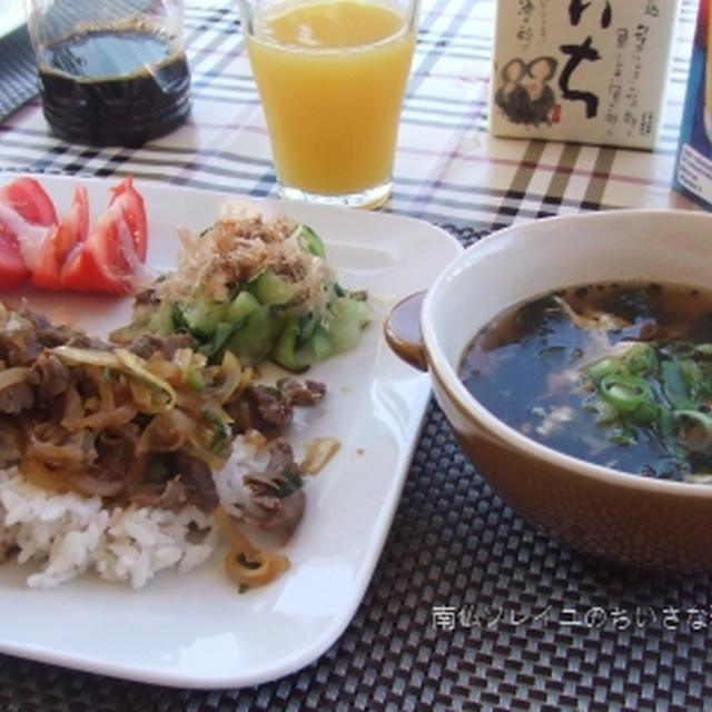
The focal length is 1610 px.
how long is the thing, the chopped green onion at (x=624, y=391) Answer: ~1.6 cm
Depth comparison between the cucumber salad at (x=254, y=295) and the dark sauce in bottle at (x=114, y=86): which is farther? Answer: The dark sauce in bottle
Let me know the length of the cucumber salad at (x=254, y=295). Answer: ~9.0 cm
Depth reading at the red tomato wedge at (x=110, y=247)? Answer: ~67.2 cm
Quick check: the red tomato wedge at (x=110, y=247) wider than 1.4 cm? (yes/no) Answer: Yes
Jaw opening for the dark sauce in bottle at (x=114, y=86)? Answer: ~7.3 cm
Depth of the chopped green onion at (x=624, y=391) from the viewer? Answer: ~52.5 cm
